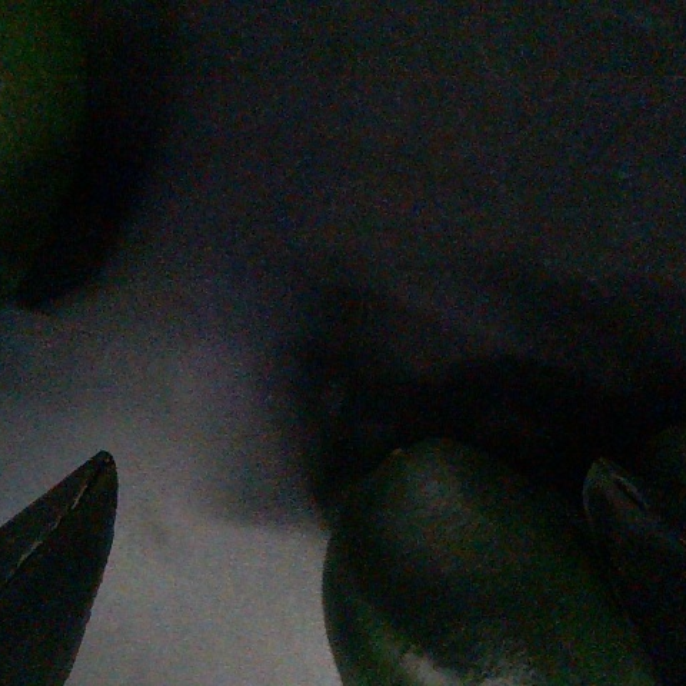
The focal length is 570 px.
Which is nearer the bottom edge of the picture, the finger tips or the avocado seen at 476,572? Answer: the avocado seen at 476,572
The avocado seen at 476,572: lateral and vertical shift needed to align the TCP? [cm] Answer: right 2.0cm, then down 0.6cm
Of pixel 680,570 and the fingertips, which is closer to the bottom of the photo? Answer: pixel 680,570
